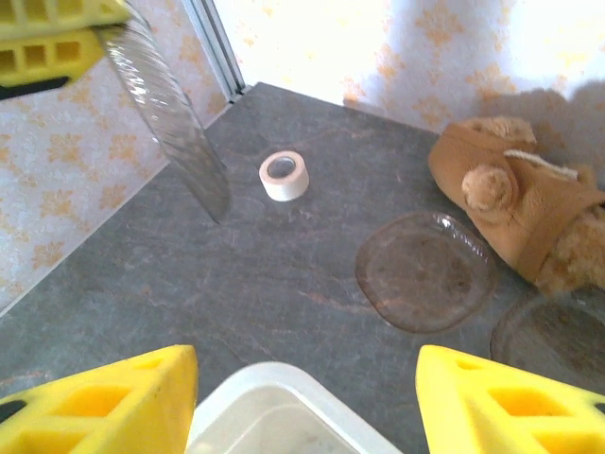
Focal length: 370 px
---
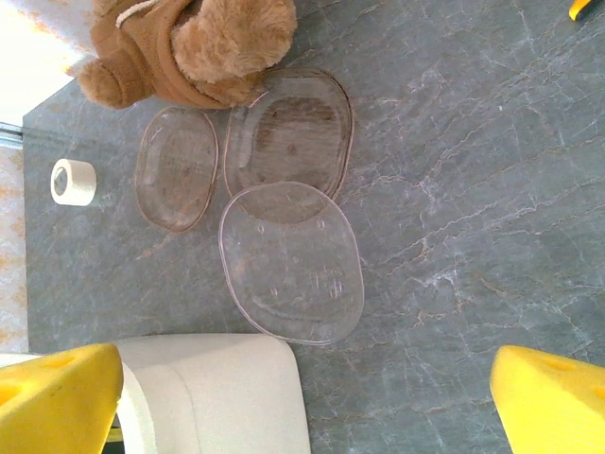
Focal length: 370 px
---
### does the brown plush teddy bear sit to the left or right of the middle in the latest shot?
left

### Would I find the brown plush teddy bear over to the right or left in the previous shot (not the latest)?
right

